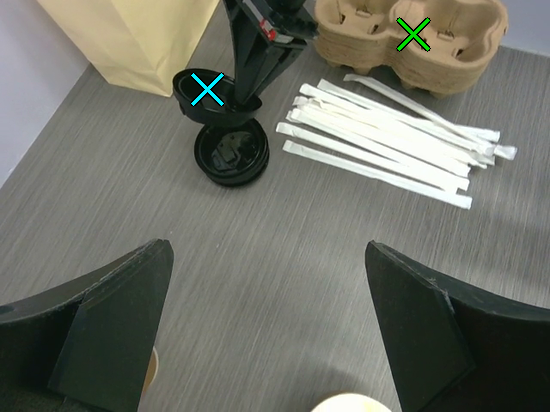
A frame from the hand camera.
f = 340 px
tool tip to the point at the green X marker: 37.0 cm
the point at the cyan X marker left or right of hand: Left
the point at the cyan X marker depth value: 36.1 cm
